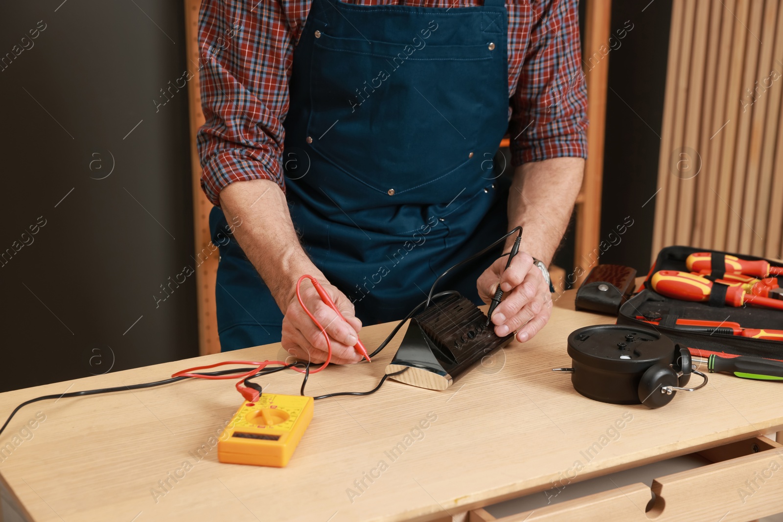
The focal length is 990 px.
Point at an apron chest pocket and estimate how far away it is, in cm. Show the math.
Pixel: (397, 110)
Endpoints: (311, 102), (488, 118)
Apparent span = √((488 − 311)² + (118 − 102)²) = 178 px
Real span ≈ 23.3 cm
Depth = focal length × real span / apparent span = 990 × 23.3 / 178 = 129.6 cm
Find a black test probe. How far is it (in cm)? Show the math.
Pixel: (499, 291)
Endpoints: (485, 326), (520, 230)
Apparent span = √((520 − 485)² + (326 − 230)²) = 102 px
Real span ≈ 11.5 cm
Depth = focal length × real span / apparent span = 990 × 11.5 / 102 = 111.6 cm
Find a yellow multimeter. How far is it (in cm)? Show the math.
Pixel: (265, 430)
Endpoints: (218, 459), (312, 403)
Apparent span = √((312 − 218)² + (459 − 403)²) = 109 px
Real span ≈ 9.8 cm
Depth = focal length × real span / apparent span = 990 × 9.8 / 109 = 89.0 cm
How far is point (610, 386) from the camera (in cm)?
96.4
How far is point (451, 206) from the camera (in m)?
1.365
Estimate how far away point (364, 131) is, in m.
1.288
